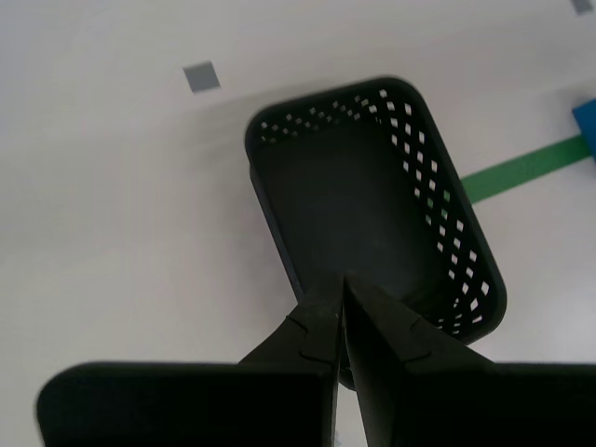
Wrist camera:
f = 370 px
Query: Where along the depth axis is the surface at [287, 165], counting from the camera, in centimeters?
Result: 28.7 centimeters.
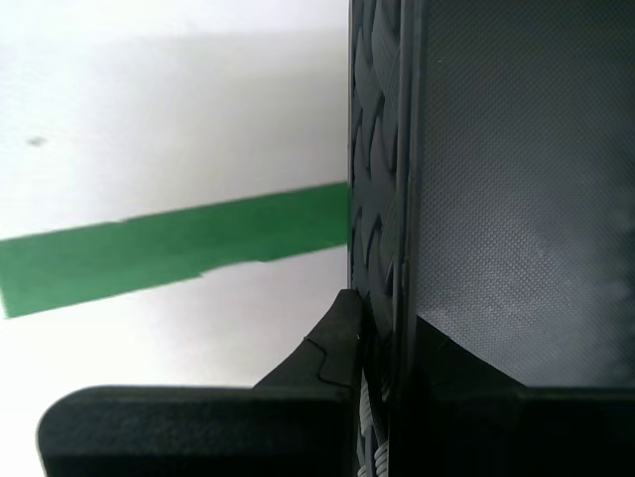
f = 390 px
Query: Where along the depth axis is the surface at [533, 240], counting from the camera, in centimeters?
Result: 14.6 centimeters.
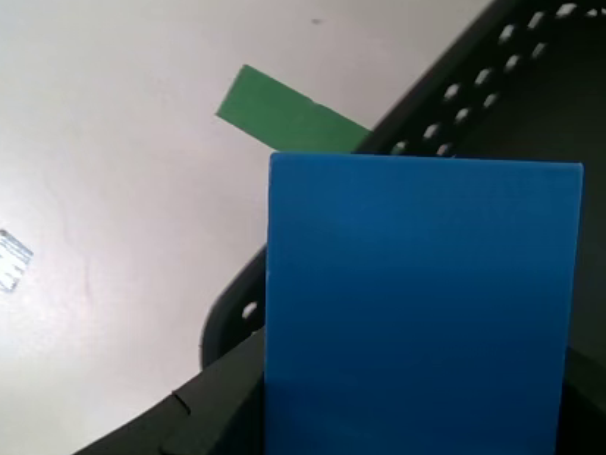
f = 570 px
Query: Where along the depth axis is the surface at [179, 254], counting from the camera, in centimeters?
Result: 25.2 centimeters.
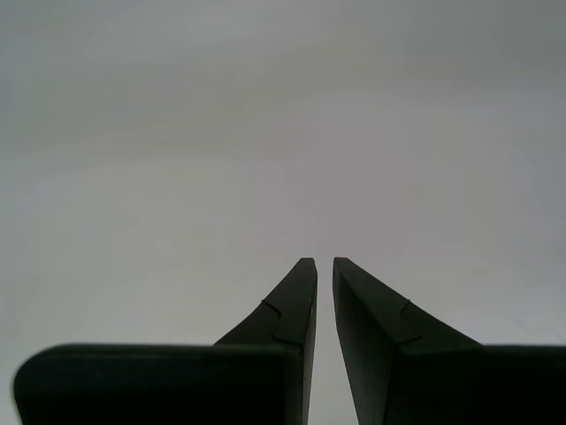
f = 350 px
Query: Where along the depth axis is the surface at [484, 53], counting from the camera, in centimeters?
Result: 22.4 centimeters.
